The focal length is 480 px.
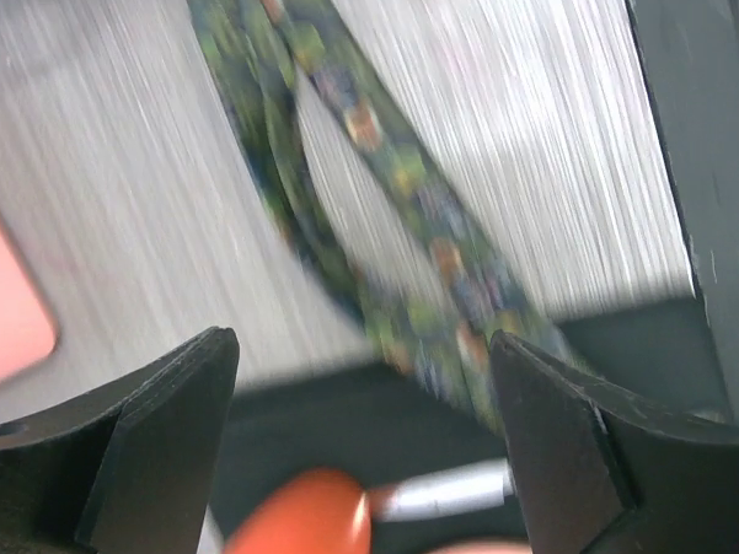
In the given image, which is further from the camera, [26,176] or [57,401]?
[57,401]

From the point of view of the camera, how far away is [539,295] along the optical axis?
270mm

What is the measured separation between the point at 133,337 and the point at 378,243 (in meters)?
0.20

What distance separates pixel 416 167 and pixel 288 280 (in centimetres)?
10.9

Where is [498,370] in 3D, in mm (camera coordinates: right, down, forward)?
(37, 27, 138)

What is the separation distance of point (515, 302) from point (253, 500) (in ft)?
0.78

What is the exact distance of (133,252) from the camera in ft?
1.12

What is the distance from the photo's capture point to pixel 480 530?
0.990ft

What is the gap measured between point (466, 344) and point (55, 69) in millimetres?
327

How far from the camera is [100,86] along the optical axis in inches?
12.61

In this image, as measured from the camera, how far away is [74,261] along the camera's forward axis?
0.36 meters

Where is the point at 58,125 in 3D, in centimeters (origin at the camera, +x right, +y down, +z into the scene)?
(-21.7, -10.5, 33.6)

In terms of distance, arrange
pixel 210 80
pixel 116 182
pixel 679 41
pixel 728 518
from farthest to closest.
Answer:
pixel 116 182 > pixel 210 80 > pixel 679 41 > pixel 728 518

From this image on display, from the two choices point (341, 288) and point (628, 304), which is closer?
point (628, 304)

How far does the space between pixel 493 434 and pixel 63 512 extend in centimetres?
25.8

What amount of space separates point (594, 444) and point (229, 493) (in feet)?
1.10

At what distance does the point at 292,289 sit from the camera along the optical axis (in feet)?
1.02

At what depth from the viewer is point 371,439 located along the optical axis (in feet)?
1.02

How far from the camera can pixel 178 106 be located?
30.7cm

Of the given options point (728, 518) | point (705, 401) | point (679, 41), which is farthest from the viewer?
point (705, 401)

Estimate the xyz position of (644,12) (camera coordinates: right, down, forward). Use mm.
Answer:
(132, -127, 229)

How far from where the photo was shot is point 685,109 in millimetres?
232
